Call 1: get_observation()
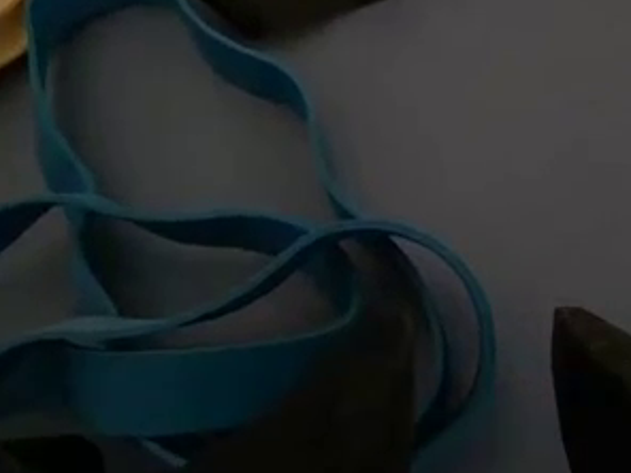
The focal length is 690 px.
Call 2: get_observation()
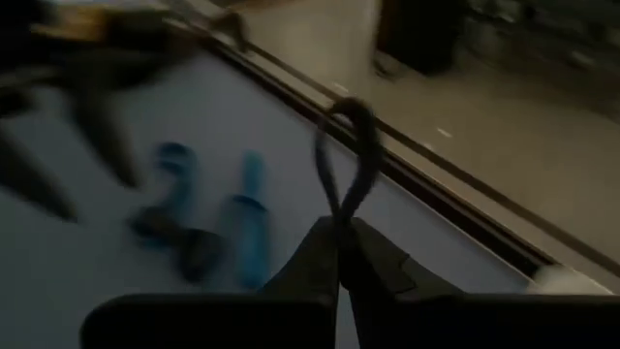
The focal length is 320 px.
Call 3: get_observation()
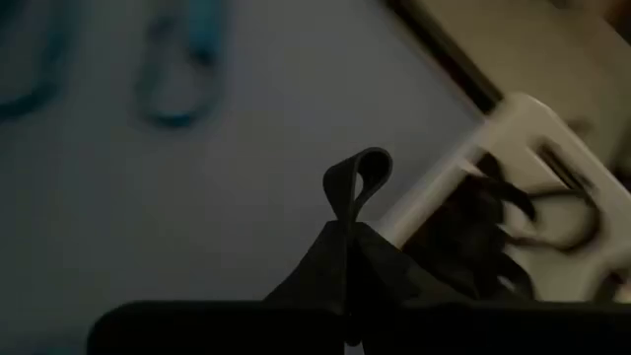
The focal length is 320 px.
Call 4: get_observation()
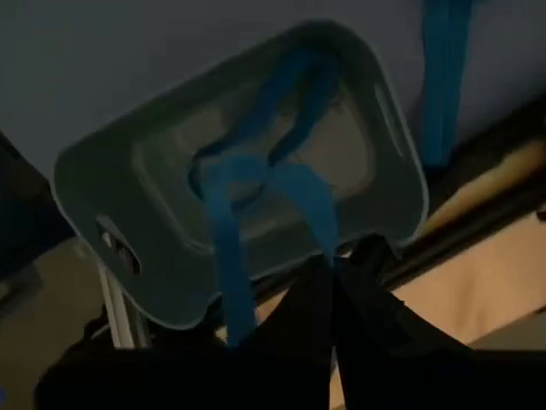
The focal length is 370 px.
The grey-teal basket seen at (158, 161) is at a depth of 29.0 centimetres.
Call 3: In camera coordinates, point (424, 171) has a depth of 28.7 centimetres.
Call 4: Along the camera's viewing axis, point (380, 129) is 24.3 centimetres out.
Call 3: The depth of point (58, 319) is 17.8 centimetres.
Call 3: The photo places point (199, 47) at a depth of 25.0 centimetres.
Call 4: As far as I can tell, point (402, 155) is 21.9 centimetres from the camera.
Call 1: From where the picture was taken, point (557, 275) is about 13.7 centimetres away.
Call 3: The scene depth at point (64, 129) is 20.8 centimetres.
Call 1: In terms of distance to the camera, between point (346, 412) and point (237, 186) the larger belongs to point (237, 186).
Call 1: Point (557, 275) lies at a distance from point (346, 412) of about 8.2 centimetres.
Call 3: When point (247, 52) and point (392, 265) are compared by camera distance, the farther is point (247, 52).
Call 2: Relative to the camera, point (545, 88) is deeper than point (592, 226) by 75.7 centimetres.
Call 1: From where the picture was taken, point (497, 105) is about 15.7 centimetres away.
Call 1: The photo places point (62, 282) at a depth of 16.7 centimetres.
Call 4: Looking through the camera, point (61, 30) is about 26.1 centimetres away.
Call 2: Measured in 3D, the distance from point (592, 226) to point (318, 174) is 159.3 centimetres.
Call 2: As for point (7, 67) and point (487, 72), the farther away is point (487, 72).
